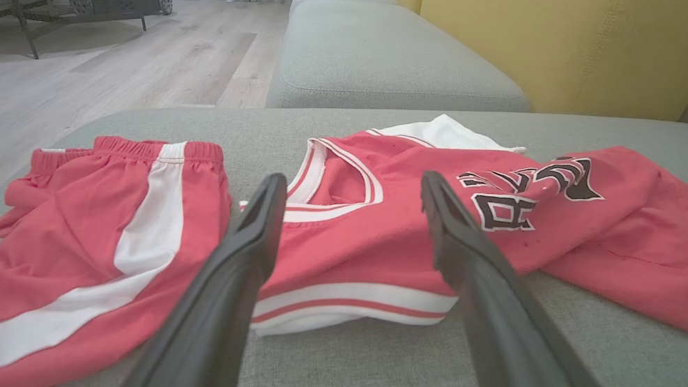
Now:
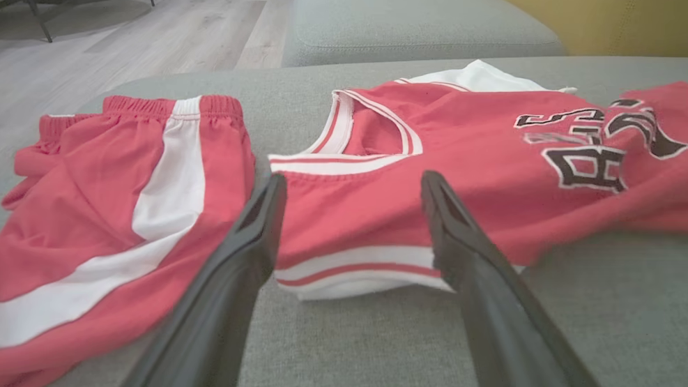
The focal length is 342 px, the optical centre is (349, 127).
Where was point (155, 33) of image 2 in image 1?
[144, 58]
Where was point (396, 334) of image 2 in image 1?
[344, 370]
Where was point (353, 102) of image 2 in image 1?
[326, 150]
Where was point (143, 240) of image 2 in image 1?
[123, 274]
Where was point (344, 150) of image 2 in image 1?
[312, 198]
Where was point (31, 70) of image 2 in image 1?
[13, 86]
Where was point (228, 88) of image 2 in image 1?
[212, 127]
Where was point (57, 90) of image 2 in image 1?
[38, 108]
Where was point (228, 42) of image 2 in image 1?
[216, 72]
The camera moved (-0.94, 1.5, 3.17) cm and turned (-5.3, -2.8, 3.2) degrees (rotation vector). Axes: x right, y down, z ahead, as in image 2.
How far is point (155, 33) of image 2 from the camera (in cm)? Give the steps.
In image 1: (144, 58)
Lens distortion: small
With the camera's turn undone = (144, 58) rotated by (5.3, 2.8, -3.2) degrees = (158, 38)
Parallax in y = 38 − 33 = 5 px, too small to triangulate
Estimated depth ≈ 160.6 cm
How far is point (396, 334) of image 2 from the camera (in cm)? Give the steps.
In image 1: (344, 370)
Lens distortion: small
With the camera's turn undone = (344, 370) rotated by (5.3, 2.8, -3.2) degrees = (372, 325)
Parallax in x = 372 − 396 = -24 px
Pixels from centre = 372 − 349 = 23 px
Depth = (focal length × move right − pixels from centre × move ahead) / parallax = (342 × (-0.94) − 23 × 3.17) / (-24) = (-321.48 − 72.91) / (-24) = -394.39 / (-24) = 16.4 cm
